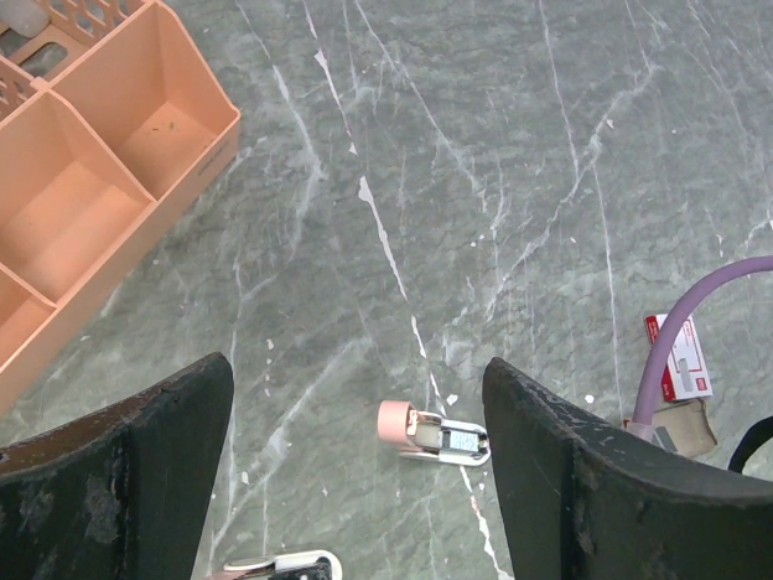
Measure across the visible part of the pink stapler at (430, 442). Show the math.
Actual size ~ 2.9 cm
Edge pixels: (425, 459), (439, 415)
Size in the image = sqrt((439 - 425)**2 + (459 - 415)**2) = 46 px
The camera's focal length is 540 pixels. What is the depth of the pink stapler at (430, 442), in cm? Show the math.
Distance from the camera = focal length * actual size / size in the image = 540 * 2.9 / 46 = 34.0 cm
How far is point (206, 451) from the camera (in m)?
0.126
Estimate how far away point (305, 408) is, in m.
0.339
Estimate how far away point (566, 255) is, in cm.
43.6
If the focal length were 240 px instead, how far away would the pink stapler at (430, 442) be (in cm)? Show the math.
Distance from the camera = focal length * actual size / size in the image = 240 * 2.9 / 46 = 15.1 cm
